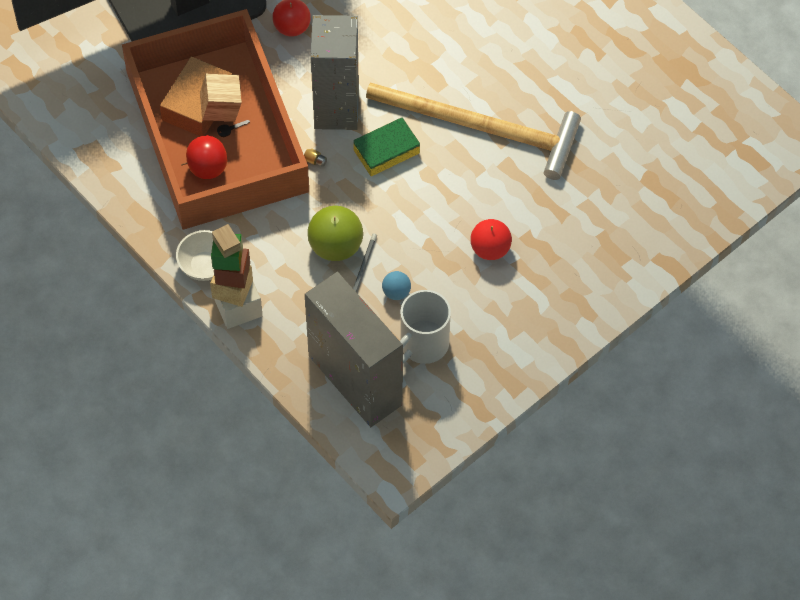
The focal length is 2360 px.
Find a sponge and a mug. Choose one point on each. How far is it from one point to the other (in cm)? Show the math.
Sponge: pixel (386, 146), depth ≈ 356.4 cm
Mug: pixel (425, 326), depth ≈ 344.6 cm
Gap across the image ≈ 27.7 cm
Depth gap = 356.4 - 344.6 = 11.8 cm
Straight-line distance = sqrt(gap across the image^2 + depth gap^2) = sqrt(27.7^2 + 11.8^2) = 30.1 cm
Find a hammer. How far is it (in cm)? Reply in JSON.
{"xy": [489, 124], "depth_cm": 358.9}
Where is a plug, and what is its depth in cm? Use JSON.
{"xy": [315, 157], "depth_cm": 356.4}
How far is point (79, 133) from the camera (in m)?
3.607
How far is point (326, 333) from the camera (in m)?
3.282
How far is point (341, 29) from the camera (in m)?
3.465
